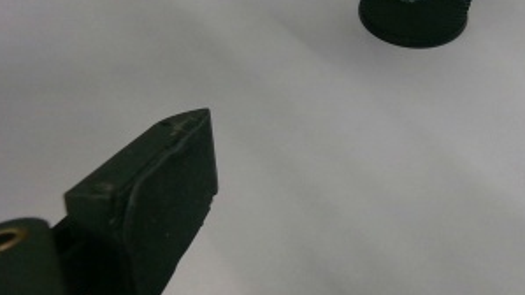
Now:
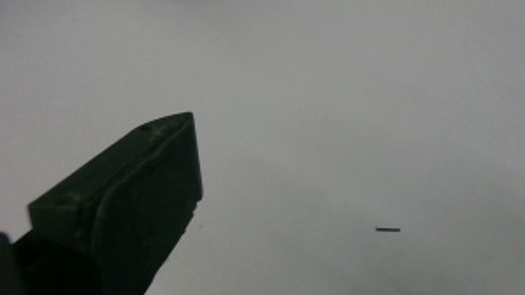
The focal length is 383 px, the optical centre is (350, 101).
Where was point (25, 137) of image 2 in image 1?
[207, 226]
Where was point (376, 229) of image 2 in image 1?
out of view
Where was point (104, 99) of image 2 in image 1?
[290, 201]
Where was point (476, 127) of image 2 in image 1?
out of view
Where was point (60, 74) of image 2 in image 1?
[243, 147]
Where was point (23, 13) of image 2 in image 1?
[207, 49]
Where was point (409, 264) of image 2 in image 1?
out of view
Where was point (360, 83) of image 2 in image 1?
out of view
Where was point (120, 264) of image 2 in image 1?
on the gripper
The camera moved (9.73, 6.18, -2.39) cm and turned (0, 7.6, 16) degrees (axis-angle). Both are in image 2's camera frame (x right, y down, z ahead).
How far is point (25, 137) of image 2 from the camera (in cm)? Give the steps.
Match in image 1: (207, 226)
Lens distortion: small
Corrected for the turn = (207, 226) rotated by (0, -7.6, -16) degrees = (190, 277)
Disparity in x = 190 − 25 = 165 px
Pixels from centre = 190 − 350 = -160 px
Depth = (focal length × move right − pixels from centre × move ahead) / disparity = (383 × 9.73 − (-160) × (-2.39)) / 165 = (3726.59 − 382.4) / 165 = 3344.19 / 165 = 20.3 cm
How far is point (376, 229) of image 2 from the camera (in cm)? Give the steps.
Match in image 1: out of view, so can't triangulate
Depth by eye ≈ 15.4 cm
